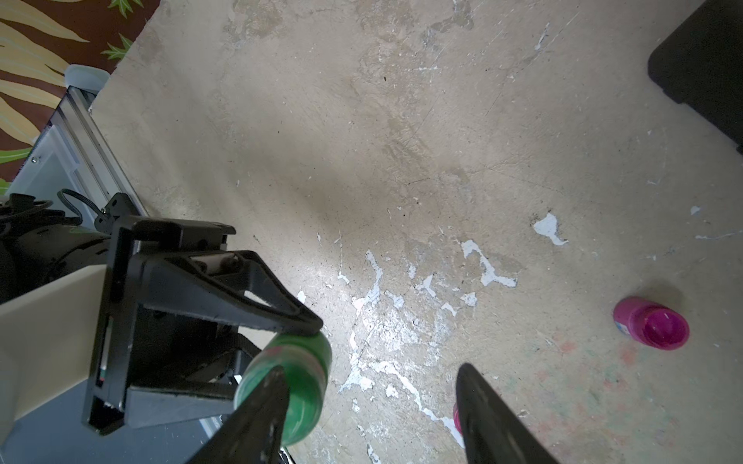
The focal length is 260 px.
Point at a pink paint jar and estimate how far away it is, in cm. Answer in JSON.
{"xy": [654, 324], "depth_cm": 21.0}
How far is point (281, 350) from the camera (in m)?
0.11
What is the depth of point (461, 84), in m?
0.27
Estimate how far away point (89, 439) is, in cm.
40.4
